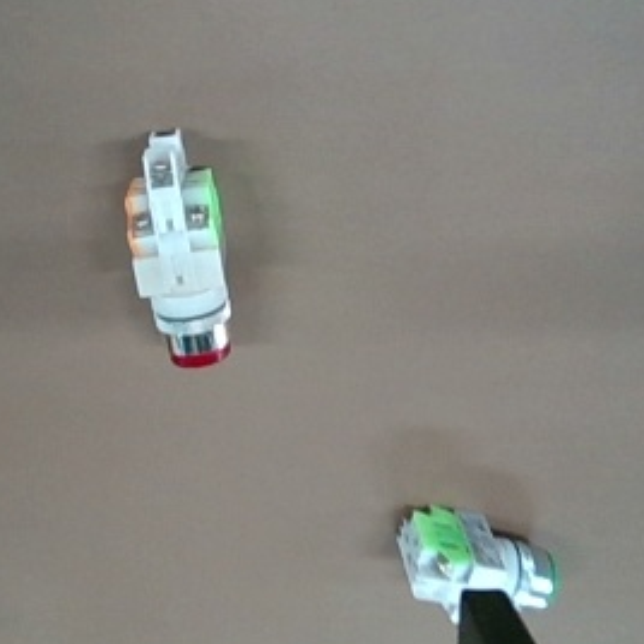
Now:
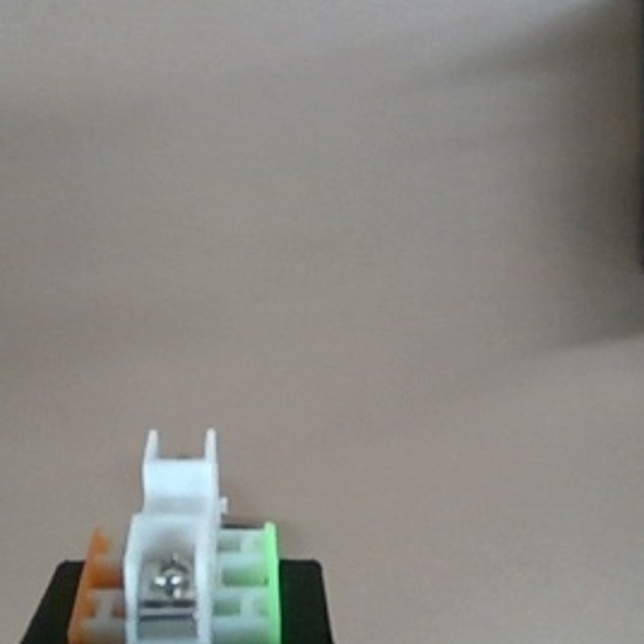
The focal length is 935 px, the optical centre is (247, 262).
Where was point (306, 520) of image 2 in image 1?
[586, 539]
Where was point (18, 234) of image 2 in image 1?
[338, 115]
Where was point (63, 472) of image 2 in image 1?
[310, 430]
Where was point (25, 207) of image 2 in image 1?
[357, 81]
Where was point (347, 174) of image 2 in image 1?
out of view
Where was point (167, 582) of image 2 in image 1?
moved
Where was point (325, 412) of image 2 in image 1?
out of view
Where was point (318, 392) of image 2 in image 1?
out of view
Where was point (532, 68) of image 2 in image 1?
out of view
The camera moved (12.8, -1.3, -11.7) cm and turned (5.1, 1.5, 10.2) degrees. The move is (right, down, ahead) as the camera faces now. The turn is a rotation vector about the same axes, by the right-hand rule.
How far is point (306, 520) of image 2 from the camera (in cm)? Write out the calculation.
Same point in image 1: (586, 539)
Lens distortion: small
Without the rotation = (586, 539) rotated by (-5.1, -1.5, -10.2) degrees = (619, 564)
Disparity in x = 619 - 306 = 313 px
Pixels from centre = 619 - 247 = 372 px
Depth = (focal length · move right - pixels from centre · move ahead) / disparity = (935 · 12.8 - 372 · (-11.7)) / 313 = (11968 - (-4352.4)) / 313 = 16320.4 / 313 = 52.1 cm
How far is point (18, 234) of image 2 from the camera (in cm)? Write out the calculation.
Same point in image 1: (338, 115)
Lens distortion: small
Without the rotation = (338, 115) rotated by (-5.1, -1.5, -10.2) degrees = (293, 188)
Disparity in x = 293 - 18 = 275 px
Pixels from centre = 293 - 247 = 46 px
Depth = (focal length · move right - pixels from centre · move ahead) / disparity = (935 · 12.8 - 46 · (-11.7)) / 275 = (11968 - (-538.2)) / 275 = 12506.2 / 275 = 45.5 cm
